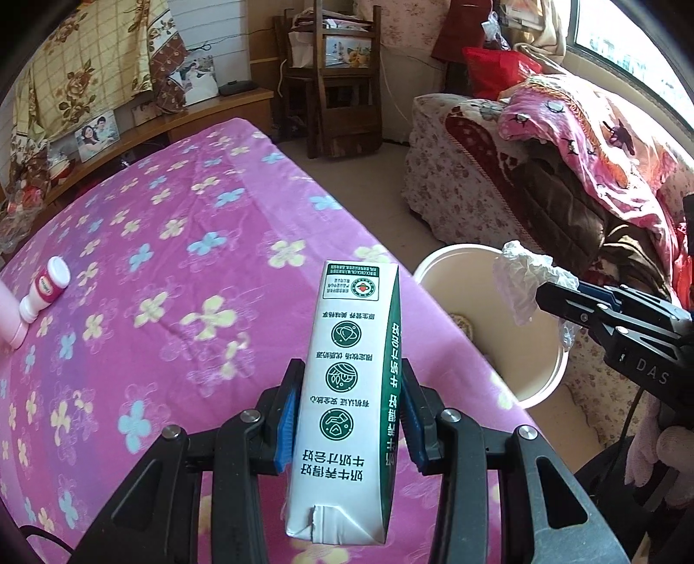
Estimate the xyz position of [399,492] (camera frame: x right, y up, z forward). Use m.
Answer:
(0.033, -0.121, 0.131)

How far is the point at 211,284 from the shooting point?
22.1cm

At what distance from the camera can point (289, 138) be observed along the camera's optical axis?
1.42 metres

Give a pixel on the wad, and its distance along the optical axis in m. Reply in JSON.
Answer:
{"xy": [525, 282], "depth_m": 0.135}

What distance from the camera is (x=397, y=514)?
122mm

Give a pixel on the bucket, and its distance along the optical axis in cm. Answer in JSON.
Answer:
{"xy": [438, 269], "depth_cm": 38.4}

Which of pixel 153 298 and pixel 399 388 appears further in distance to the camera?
pixel 153 298

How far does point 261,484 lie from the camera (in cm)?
13.0

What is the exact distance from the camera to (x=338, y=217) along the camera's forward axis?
281 millimetres

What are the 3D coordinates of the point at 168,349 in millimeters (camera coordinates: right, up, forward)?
(-146, -42, 180)

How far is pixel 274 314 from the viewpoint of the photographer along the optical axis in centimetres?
20.5

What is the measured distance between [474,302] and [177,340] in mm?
465

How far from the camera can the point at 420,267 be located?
35.2 centimetres

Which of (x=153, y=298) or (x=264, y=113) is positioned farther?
(x=264, y=113)

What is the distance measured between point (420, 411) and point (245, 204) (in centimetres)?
30.0

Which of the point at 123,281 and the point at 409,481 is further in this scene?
the point at 123,281

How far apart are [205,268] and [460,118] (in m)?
0.67

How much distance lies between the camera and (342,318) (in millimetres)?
103

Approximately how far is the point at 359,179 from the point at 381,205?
23.0cm
